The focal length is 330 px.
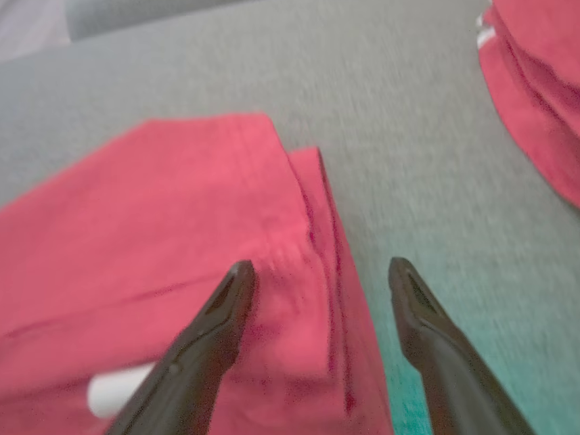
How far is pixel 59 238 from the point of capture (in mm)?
126

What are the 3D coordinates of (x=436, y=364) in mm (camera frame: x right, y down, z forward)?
(31, 32, 67)

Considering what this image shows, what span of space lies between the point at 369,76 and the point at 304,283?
0.13 meters

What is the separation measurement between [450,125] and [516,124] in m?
0.03

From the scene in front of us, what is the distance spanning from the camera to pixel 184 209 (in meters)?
0.12

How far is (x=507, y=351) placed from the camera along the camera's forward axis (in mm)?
100

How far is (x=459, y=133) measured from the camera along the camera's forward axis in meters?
0.15

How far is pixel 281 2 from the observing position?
0.867 ft

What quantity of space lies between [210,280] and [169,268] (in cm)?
1.5

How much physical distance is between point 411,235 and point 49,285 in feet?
0.43

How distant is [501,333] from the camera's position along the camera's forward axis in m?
0.10

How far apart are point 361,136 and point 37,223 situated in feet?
0.46

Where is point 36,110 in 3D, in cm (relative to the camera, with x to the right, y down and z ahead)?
(-16.4, -6.9, 22.9)

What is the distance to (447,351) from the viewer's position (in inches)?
2.63

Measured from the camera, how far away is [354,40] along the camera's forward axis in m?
0.21

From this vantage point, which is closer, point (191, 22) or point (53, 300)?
point (53, 300)

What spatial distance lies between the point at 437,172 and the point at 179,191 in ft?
0.34

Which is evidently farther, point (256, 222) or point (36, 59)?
point (36, 59)

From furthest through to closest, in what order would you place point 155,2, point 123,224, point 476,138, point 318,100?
point 155,2 > point 318,100 > point 476,138 > point 123,224

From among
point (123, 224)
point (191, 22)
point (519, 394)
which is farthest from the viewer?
point (191, 22)

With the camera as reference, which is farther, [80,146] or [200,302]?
[80,146]

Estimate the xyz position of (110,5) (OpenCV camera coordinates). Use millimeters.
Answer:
(-230, -272, 457)

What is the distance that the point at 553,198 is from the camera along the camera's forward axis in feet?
0.41
